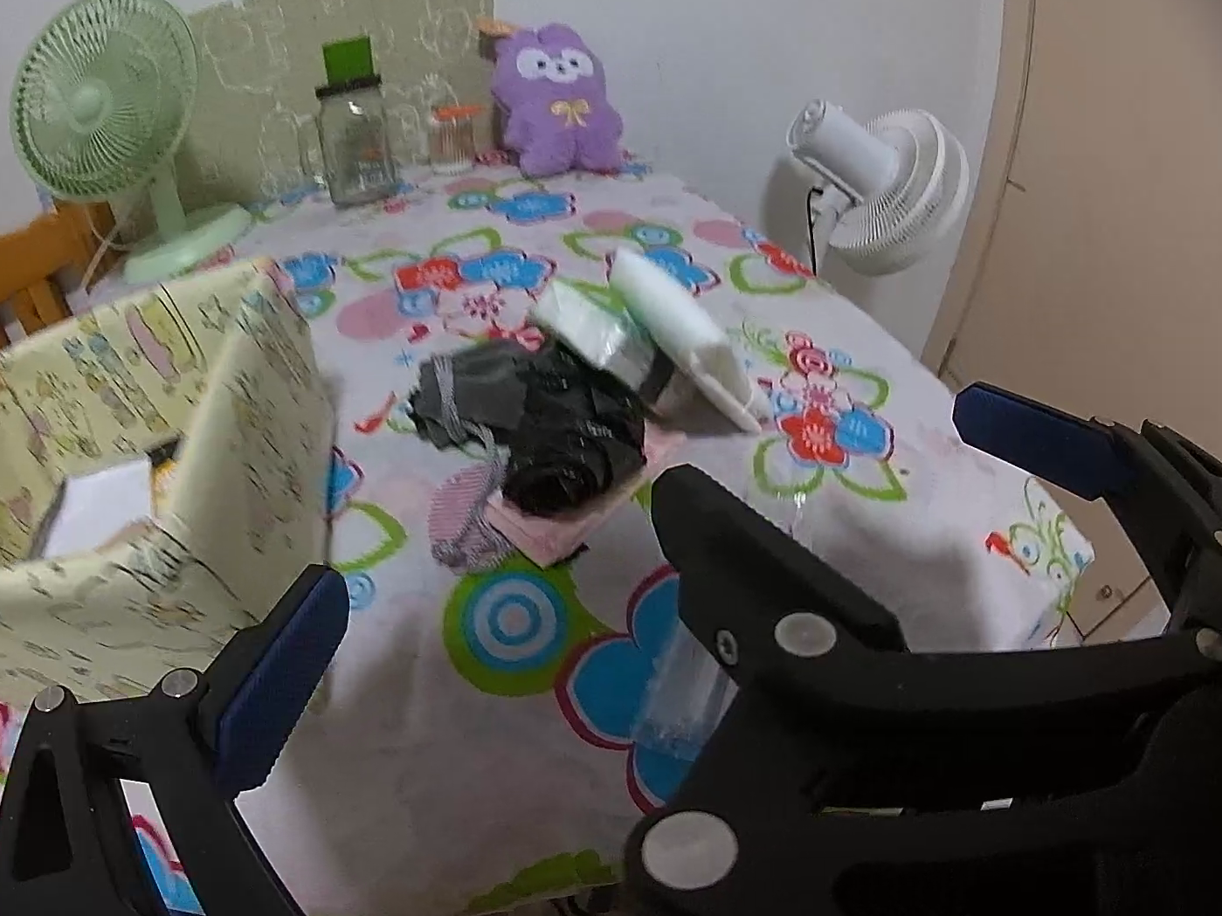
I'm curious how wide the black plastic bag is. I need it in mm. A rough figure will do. 48 millimetres
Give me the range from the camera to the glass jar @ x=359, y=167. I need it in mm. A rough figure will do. 491 millimetres
